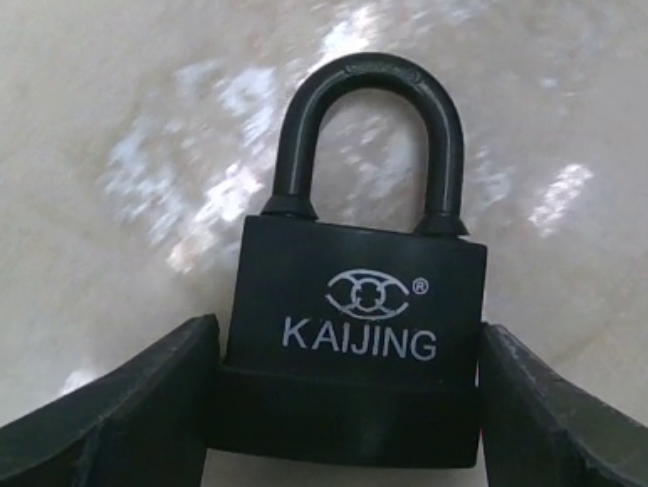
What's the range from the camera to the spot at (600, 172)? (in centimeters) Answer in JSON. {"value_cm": 16.2}
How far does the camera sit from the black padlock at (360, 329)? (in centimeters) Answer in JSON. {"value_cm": 13.1}
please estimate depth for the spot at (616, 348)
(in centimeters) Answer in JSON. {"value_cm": 16.2}
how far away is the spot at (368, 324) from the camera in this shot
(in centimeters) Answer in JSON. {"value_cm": 13.1}
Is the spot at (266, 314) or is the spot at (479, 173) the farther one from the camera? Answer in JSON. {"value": "spot at (479, 173)"}
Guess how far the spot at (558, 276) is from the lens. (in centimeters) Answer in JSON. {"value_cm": 16.2}
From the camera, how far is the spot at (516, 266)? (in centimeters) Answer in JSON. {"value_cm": 16.1}
